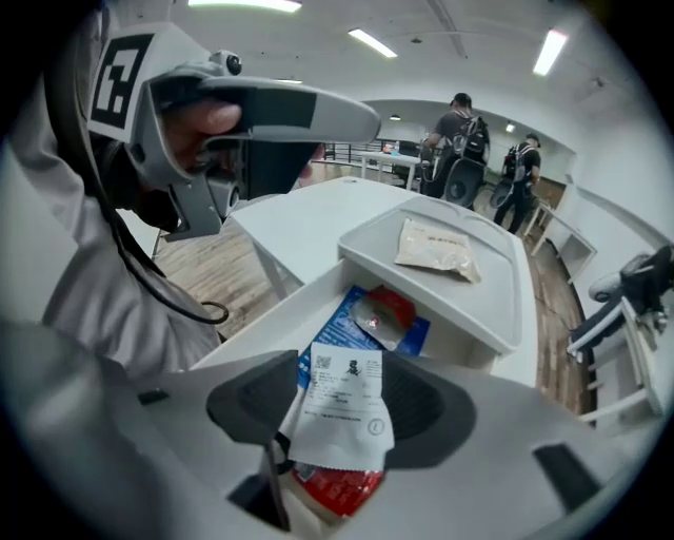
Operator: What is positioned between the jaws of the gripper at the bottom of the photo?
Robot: A packet with a white printed label
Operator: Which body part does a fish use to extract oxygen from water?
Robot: Its gills
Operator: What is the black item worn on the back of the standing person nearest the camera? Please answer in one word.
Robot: Backpack
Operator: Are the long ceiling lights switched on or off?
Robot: Switched on
Operator: how far apart the silver-red packet at (384, 313) and the spot at pixel (368, 138)
No need to be exact. Reply in plain English.
Robot: Looks like 6 inches.
